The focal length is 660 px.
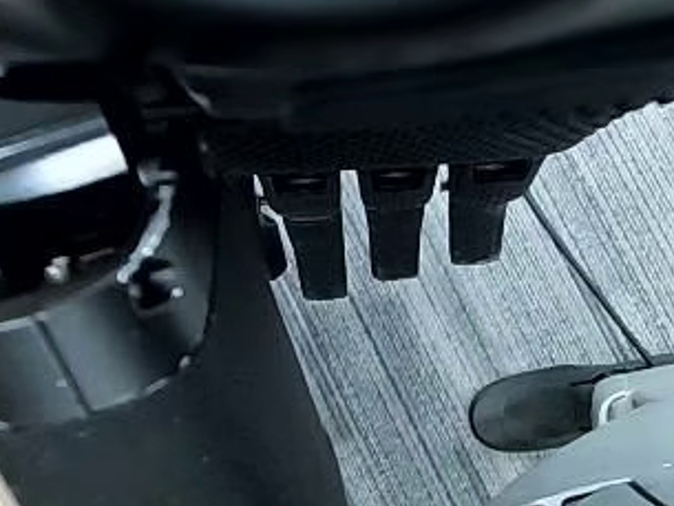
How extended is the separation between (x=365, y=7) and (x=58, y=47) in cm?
2.1

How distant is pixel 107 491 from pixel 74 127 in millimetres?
35

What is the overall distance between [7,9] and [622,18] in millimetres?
39

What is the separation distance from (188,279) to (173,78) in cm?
1.7

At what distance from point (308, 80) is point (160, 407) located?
0.032 m

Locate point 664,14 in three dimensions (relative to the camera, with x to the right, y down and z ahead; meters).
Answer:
(0.022, -0.016, 0.047)

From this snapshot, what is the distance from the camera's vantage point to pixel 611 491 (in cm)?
10.0

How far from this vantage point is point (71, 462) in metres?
0.060

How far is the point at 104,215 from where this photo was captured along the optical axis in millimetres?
57

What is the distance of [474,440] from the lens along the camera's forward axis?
1.640 feet

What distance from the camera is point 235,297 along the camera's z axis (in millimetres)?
62

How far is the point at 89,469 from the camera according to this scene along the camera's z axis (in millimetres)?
61

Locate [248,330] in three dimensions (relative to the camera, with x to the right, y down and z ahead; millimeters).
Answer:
(-9, 8, 65)

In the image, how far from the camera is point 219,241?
61mm

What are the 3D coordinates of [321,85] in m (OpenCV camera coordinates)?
(-0.001, -0.012, 0.048)

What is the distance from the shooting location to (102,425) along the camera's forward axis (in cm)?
5.9

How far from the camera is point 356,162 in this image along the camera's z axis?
2.52 inches
